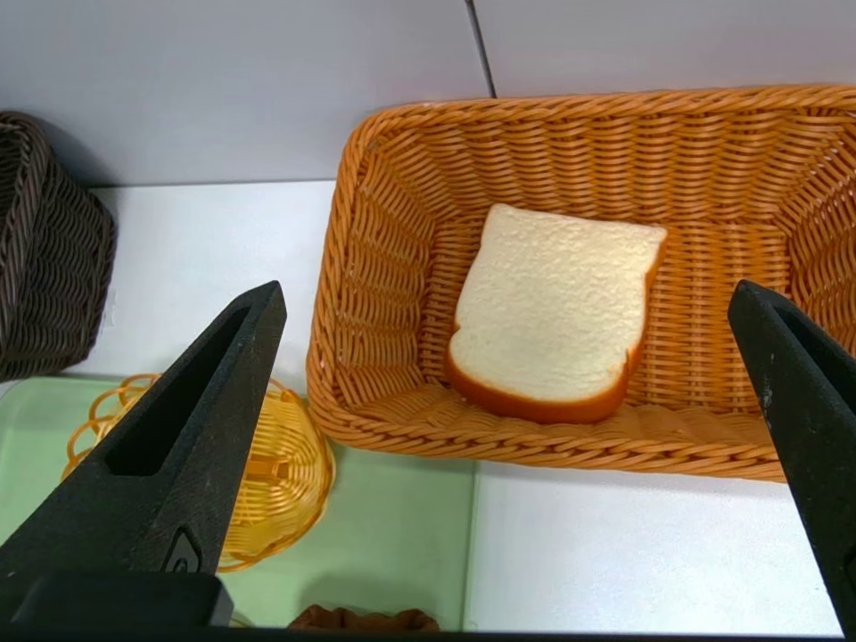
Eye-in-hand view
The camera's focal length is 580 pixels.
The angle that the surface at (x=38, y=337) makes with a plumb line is 17°.
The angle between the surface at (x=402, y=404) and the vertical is 24°.
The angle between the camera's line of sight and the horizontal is 68°.
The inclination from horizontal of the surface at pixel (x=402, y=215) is 71°.
